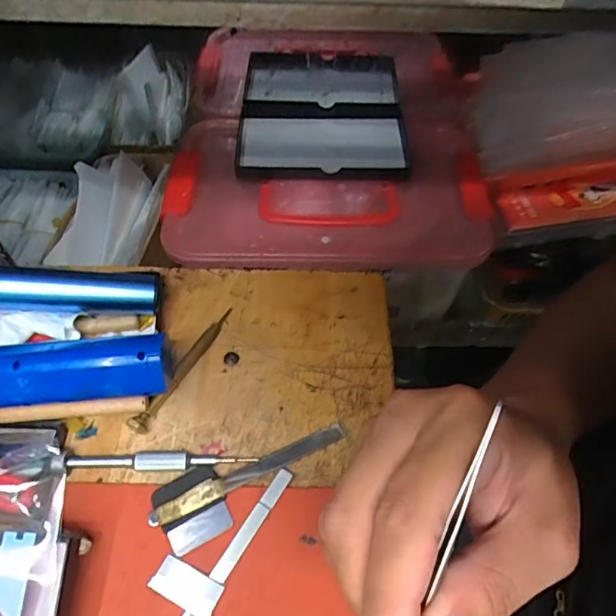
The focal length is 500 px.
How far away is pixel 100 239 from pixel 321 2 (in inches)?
13.41

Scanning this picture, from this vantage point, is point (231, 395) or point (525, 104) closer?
point (231, 395)

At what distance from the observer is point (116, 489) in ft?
0.978

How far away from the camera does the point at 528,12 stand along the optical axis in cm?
22.8

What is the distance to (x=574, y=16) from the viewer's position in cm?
23.0

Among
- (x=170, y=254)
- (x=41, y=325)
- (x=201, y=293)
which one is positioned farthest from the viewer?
(x=170, y=254)

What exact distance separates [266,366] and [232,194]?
20.1 centimetres

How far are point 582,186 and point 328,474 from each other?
15.87 inches

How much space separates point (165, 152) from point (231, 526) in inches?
16.74

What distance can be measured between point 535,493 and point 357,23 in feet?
0.711

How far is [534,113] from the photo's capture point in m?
0.463

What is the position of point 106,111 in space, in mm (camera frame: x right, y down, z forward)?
(-254, -249, 628)

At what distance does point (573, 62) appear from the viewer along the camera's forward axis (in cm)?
41.3

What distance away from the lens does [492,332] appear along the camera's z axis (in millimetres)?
577

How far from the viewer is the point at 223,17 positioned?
0.239 meters

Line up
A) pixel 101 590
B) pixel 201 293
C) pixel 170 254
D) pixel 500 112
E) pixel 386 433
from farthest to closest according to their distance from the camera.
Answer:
1. pixel 500 112
2. pixel 170 254
3. pixel 201 293
4. pixel 101 590
5. pixel 386 433

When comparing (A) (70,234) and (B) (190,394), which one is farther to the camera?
(A) (70,234)

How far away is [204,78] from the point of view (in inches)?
23.23

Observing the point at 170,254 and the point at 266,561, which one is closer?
the point at 266,561

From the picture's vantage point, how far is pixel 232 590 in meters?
0.267

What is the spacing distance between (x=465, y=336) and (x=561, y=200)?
0.174 metres

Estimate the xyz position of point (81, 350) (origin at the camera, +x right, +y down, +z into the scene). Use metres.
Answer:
(-0.135, 0.025, 0.295)

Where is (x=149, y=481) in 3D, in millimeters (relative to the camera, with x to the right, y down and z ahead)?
(-97, 106, 305)
